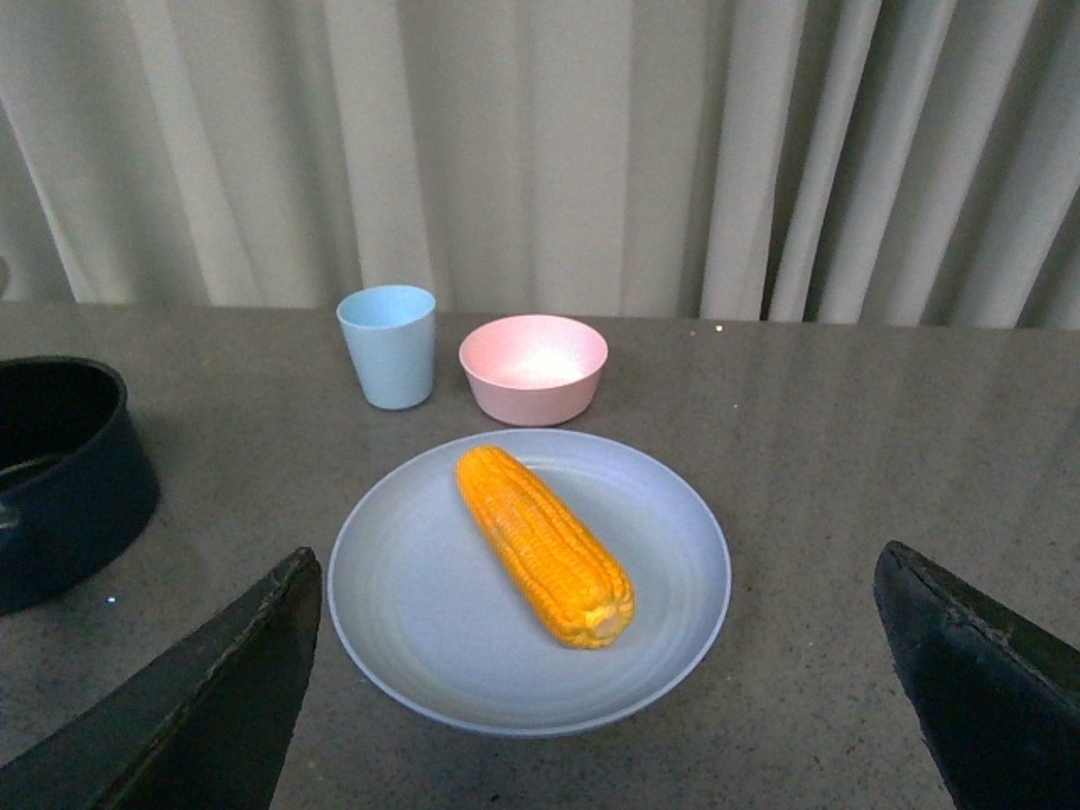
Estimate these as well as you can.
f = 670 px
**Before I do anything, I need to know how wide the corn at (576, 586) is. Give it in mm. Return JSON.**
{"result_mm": 47}

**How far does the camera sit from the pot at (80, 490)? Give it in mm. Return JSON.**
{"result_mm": 389}

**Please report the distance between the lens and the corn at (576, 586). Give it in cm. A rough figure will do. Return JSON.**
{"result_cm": 34}

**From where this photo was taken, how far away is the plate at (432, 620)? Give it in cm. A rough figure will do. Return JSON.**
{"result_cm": 37}

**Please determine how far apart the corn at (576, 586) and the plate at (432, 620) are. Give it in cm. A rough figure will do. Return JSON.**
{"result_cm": 9}

